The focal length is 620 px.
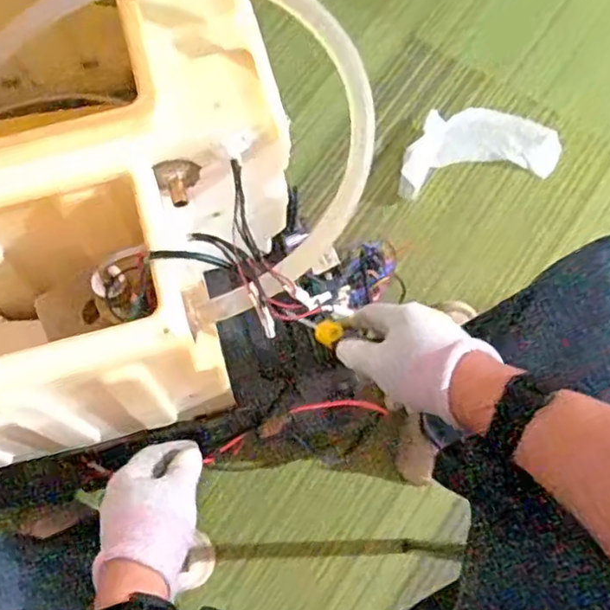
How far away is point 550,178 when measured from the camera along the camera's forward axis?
1129 millimetres

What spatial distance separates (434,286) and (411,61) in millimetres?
492

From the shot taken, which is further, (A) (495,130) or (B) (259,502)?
(A) (495,130)

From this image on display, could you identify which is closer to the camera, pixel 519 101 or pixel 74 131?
pixel 74 131

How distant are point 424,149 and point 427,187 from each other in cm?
6.5

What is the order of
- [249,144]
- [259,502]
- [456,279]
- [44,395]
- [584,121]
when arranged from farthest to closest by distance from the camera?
[584,121]
[456,279]
[259,502]
[249,144]
[44,395]

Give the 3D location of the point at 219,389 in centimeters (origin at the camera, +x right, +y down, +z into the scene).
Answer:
(-7.1, 7.0, 50.0)

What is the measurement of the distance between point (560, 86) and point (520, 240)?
30.4 cm

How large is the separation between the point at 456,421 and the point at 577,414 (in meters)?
0.073

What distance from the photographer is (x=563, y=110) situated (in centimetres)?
118.2

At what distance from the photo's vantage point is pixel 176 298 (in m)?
0.393

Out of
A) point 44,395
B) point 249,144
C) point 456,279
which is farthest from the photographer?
point 456,279

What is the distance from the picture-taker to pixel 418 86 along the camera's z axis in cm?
125.5

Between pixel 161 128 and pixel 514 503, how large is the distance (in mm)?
342

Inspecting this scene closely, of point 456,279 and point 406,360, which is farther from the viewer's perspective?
point 456,279

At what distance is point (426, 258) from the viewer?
1.062m

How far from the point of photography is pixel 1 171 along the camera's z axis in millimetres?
413

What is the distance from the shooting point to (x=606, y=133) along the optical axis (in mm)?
1179

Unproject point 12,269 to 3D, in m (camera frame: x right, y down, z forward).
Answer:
(-0.240, -0.029, 0.492)

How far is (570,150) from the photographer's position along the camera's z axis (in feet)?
3.760

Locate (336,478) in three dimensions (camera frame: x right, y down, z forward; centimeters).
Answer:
(4.6, 26.1, 91.3)

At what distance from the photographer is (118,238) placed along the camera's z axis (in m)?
0.477

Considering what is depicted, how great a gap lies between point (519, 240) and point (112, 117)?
813 mm
